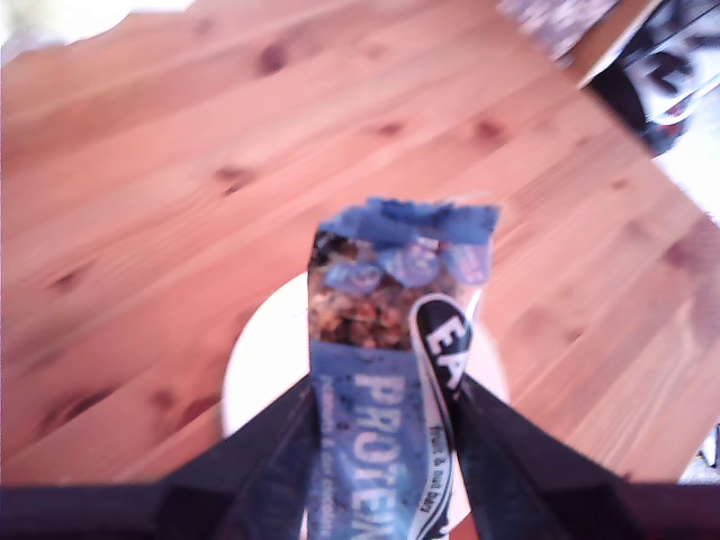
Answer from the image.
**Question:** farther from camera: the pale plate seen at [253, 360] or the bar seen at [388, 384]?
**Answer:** The pale plate is the more distant one.

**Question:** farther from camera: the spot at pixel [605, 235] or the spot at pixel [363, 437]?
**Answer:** The spot at pixel [605, 235] is the more distant one.

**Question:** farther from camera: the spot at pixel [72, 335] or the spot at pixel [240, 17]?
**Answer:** The spot at pixel [240, 17] is the more distant one.

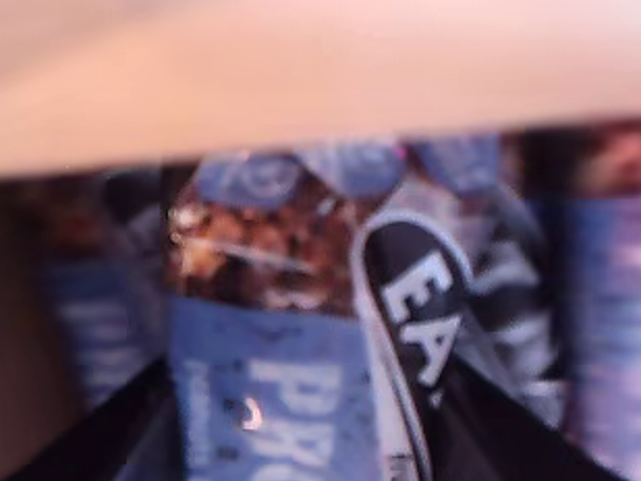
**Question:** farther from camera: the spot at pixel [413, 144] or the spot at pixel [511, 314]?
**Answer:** The spot at pixel [511, 314] is the more distant one.

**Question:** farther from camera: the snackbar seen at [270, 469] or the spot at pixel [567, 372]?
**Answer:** The spot at pixel [567, 372] is the more distant one.

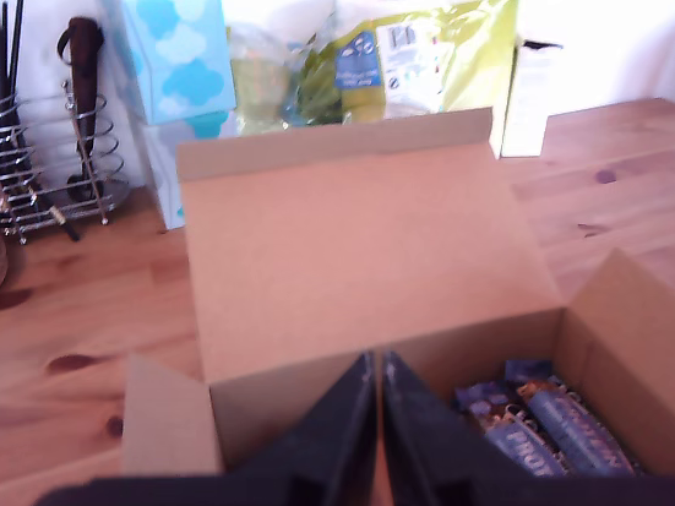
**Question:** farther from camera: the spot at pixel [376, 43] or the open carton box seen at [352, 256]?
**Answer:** The spot at pixel [376, 43] is the more distant one.

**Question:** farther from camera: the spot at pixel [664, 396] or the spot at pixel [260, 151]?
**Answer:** The spot at pixel [260, 151] is the more distant one.

